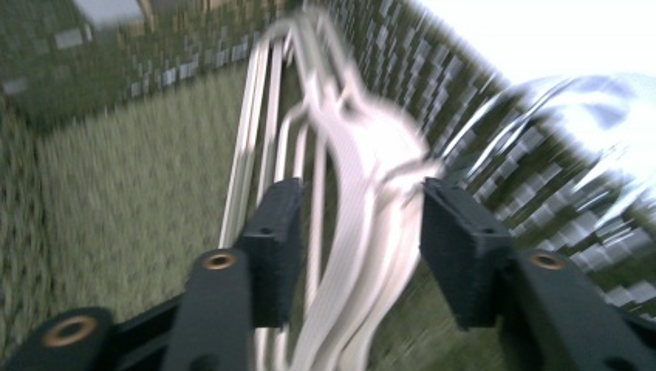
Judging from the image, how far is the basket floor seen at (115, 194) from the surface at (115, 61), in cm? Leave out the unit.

10.8

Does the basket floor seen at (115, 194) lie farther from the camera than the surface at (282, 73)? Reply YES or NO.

NO.

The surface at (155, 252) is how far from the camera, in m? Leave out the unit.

0.228

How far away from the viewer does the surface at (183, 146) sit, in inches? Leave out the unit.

10.7

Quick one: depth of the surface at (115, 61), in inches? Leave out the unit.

10.5

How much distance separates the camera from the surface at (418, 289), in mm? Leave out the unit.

212

